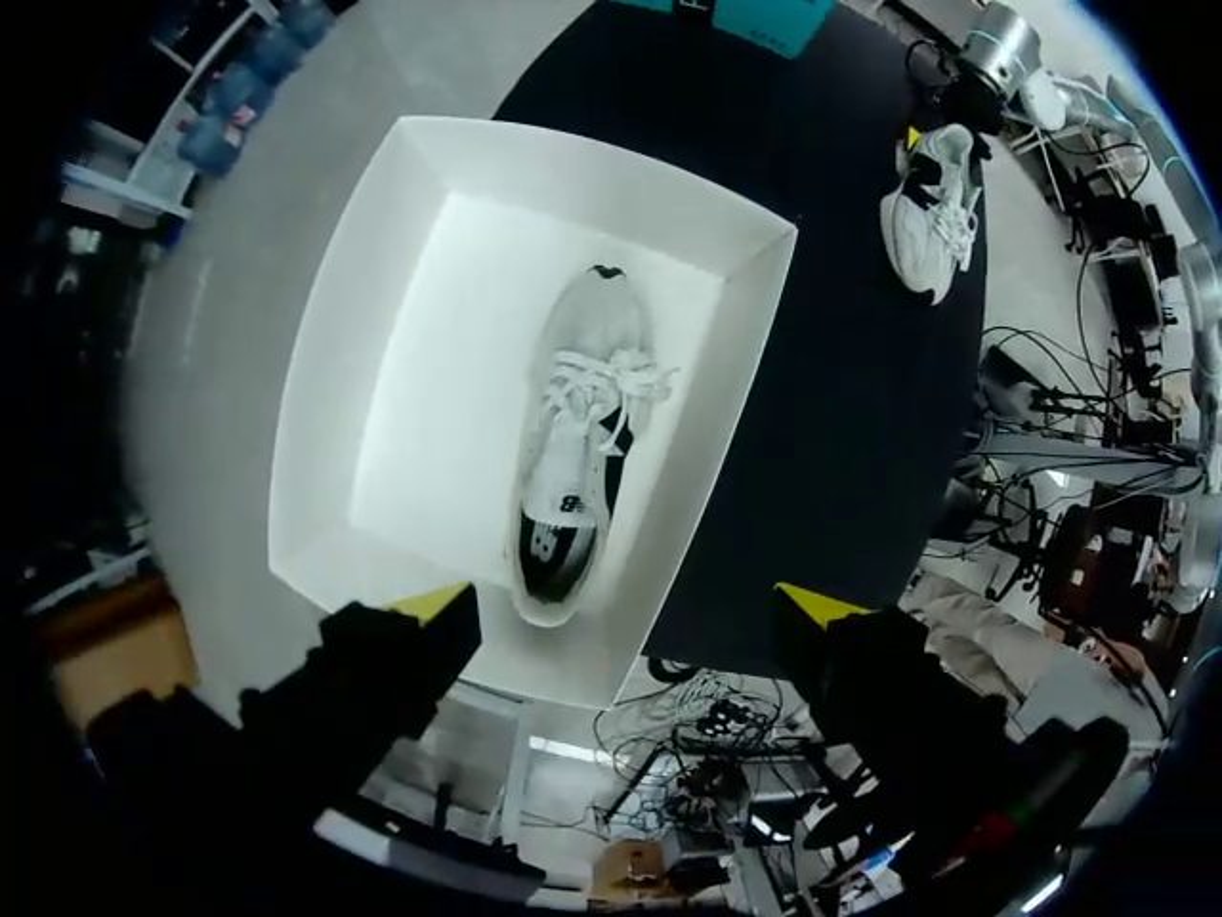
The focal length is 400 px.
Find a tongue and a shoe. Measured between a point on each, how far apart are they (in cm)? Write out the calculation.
Tongue: at (554, 497), depth ~ 27.8 cm
Shoe: at (596, 381), depth ~ 28.7 cm
Difference across the image ~ 8.8 cm
Depth difference = 28.7 - 27.8 = 0.9 cm
Distance = sqrt(difference across the image**2 + depth difference**2) = sqrt(8.8**2 + 0.9**2) = 8.8 cm
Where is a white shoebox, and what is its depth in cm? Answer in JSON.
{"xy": [472, 218], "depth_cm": 33.4}
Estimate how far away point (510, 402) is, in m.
0.36
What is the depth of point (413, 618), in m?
0.07
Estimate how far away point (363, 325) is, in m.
0.29
